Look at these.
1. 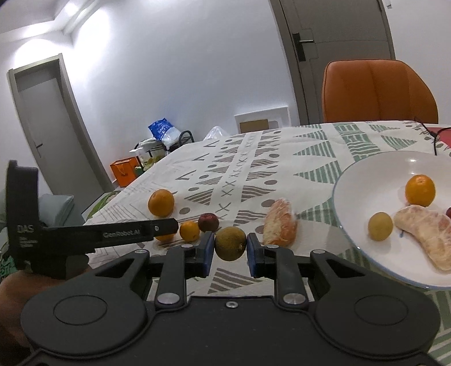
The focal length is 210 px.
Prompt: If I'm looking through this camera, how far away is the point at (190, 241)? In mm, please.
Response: Roughly 251 mm from the viewpoint.

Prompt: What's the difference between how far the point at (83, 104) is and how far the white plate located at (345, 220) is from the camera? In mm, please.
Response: Something like 1985 mm.

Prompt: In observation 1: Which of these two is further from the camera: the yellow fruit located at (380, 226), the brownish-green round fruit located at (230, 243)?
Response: The yellow fruit, by depth.

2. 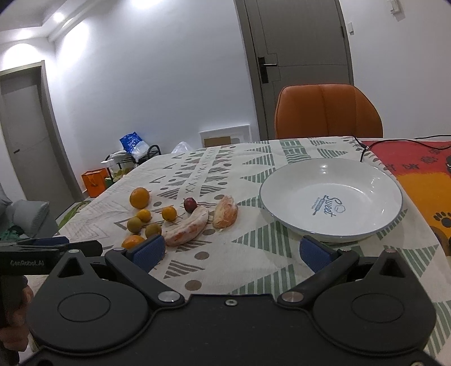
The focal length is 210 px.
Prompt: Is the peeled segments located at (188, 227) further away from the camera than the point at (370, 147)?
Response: No.

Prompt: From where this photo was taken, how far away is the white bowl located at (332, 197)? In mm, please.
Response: Approximately 301 mm.

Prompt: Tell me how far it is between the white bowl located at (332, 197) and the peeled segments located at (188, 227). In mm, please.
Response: Close to 222 mm.

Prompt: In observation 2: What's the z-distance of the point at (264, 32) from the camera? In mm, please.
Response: 1382 mm from the camera.

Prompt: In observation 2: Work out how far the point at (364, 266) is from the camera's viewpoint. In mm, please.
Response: The camera is 73 mm from the point at (364, 266).

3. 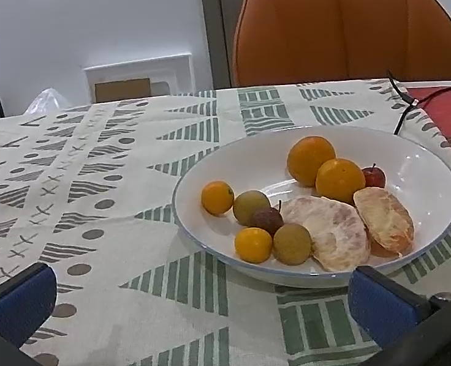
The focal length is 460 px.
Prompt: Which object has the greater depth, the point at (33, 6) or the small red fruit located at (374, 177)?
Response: I think the point at (33, 6).

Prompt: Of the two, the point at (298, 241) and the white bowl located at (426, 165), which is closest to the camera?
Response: The point at (298, 241).

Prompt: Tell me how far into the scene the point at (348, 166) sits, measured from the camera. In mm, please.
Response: 339 mm.

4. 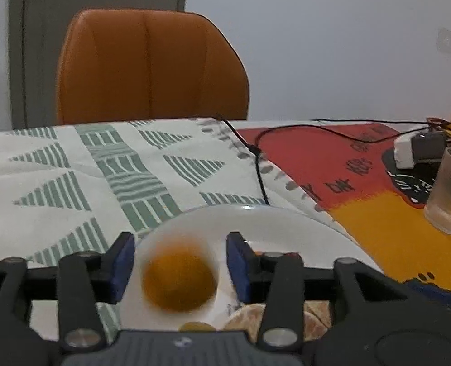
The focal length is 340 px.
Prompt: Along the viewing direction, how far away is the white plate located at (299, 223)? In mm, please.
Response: It's about 297 mm away.

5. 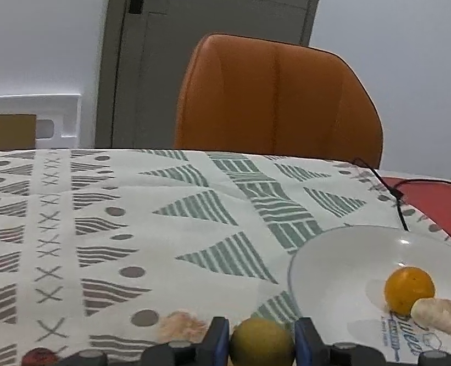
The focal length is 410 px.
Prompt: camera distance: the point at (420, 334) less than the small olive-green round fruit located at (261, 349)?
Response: No.

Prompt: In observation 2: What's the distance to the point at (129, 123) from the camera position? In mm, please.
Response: Its depth is about 1970 mm.

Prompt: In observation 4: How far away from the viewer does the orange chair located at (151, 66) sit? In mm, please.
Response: The depth is 741 mm.

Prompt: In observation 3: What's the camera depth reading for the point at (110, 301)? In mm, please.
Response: Roughly 290 mm from the viewpoint.

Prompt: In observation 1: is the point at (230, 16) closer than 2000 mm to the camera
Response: Yes.

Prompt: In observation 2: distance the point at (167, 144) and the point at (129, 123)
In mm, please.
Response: Somewhere around 507 mm.

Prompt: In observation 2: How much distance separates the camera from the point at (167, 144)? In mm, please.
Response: 2010 mm, roughly.

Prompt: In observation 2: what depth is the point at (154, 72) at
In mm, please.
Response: 1685 mm from the camera.

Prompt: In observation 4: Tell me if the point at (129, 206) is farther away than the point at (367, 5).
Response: No.

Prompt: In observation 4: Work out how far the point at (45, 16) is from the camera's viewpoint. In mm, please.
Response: Maybe 1244 mm.

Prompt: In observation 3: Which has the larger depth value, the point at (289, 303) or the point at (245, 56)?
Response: The point at (245, 56) is the farther one.

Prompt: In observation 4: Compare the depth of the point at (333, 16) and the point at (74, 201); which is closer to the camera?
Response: The point at (74, 201) is closer to the camera.

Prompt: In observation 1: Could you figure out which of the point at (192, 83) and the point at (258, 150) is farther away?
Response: The more distant is the point at (192, 83).

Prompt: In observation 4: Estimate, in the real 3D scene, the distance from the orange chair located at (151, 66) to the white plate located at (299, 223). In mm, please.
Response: Approximately 591 mm.

